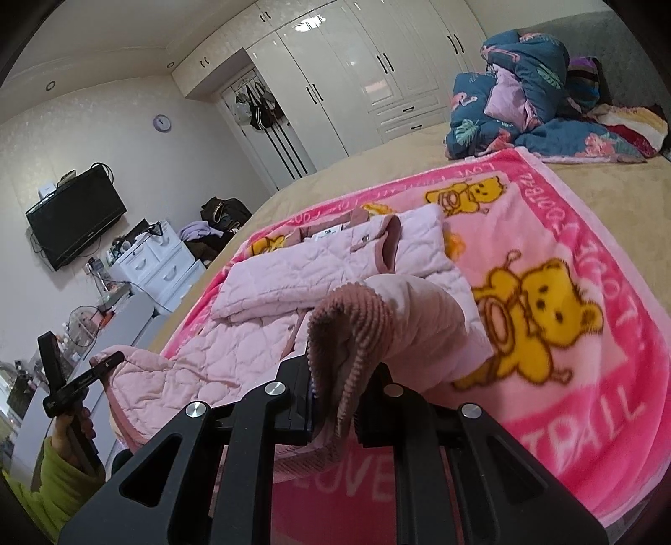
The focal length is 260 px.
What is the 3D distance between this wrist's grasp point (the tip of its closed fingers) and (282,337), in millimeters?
299

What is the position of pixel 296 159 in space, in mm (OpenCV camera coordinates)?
(-511, -1592, 3263)

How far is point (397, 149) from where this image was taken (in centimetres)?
128.0

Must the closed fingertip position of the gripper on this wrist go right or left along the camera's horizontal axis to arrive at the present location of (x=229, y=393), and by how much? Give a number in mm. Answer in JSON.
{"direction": "left", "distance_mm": 161}

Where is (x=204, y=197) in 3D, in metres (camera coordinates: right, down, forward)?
(-1.408, -0.848, 2.468)

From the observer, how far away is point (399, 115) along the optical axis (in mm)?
2196

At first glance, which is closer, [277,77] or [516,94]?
[516,94]

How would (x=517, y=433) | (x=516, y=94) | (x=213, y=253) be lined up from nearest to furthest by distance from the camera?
(x=517, y=433)
(x=516, y=94)
(x=213, y=253)

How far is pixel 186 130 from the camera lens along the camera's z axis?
2.302 meters

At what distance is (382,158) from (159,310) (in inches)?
64.05

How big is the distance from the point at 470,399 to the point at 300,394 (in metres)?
0.221

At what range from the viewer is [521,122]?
60.8 centimetres

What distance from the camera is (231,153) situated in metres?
2.996

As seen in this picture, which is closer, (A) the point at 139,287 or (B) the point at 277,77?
(A) the point at 139,287

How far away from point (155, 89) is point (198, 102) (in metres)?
0.744

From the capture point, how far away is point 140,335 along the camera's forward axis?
46.95 inches

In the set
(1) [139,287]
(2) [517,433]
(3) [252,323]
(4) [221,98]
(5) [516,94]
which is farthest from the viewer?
(4) [221,98]

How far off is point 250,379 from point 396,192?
633mm

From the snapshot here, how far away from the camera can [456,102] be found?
820 millimetres

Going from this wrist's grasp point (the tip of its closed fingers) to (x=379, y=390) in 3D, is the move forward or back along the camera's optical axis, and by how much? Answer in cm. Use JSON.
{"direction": "back", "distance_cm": 5.1}

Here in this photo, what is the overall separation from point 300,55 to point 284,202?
189.6 centimetres

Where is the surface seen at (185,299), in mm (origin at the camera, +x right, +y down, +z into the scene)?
(-612, 100, 938)

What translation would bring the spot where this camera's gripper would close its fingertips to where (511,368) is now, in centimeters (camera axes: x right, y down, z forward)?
(18.7, 6.2, 8.2)

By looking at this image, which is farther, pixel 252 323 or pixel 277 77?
pixel 277 77

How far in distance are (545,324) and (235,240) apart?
1.273 meters

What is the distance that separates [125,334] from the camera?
1102 millimetres

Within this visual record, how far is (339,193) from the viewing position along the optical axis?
3.448ft
